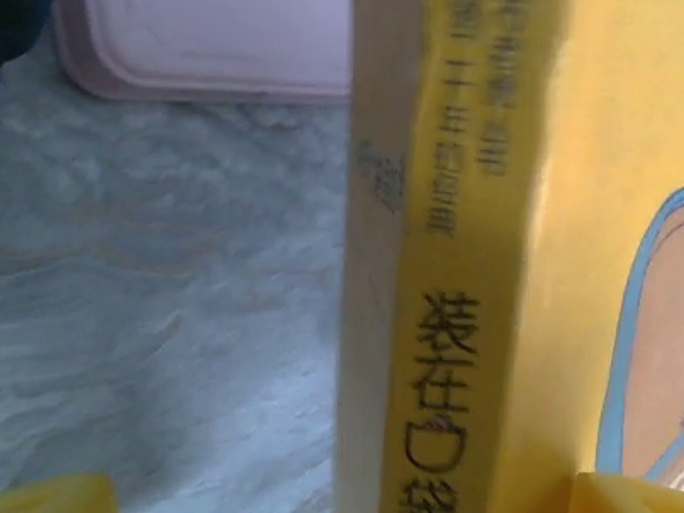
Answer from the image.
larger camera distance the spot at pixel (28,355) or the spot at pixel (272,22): The spot at pixel (272,22).
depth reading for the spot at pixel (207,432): 285 mm.
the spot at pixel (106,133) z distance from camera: 255 mm.
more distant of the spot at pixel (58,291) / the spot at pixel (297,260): The spot at pixel (297,260).
